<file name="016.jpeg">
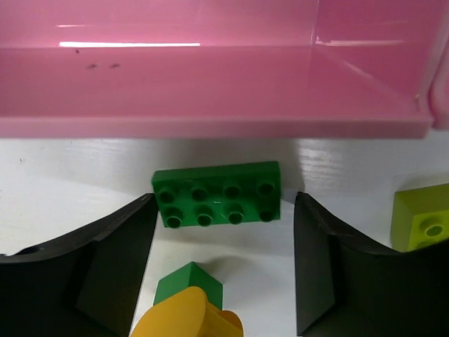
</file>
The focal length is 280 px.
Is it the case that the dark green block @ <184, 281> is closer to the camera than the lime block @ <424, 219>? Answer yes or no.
No.
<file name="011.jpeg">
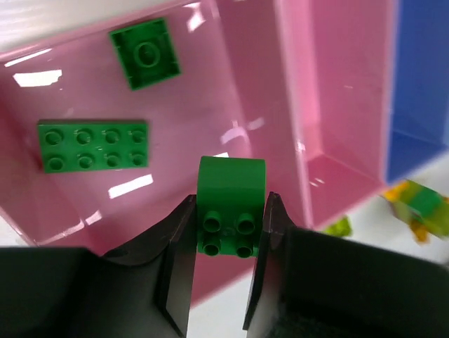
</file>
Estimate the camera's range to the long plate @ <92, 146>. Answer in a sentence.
The long plate @ <92, 146> lies at roughly 0.172 metres from the camera.
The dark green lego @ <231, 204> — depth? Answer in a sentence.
Relative to the camera, the dark green lego @ <231, 204> sits at a depth of 0.129 metres.
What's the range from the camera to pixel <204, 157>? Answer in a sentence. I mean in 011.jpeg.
The estimated depth of pixel <204, 157> from the camera is 0.139 metres.
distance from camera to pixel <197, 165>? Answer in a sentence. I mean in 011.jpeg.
Along the camera's viewing axis, pixel <197, 165> is 0.221 metres out.
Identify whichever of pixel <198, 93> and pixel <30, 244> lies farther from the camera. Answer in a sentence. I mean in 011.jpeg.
For pixel <198, 93> versus pixel <30, 244>, the deeper object is pixel <198, 93>.
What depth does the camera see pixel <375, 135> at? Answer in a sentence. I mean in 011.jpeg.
The distance from the camera to pixel <375, 135> is 0.204 metres.
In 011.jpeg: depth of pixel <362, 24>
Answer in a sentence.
The distance from the camera to pixel <362, 24> is 0.173 metres.
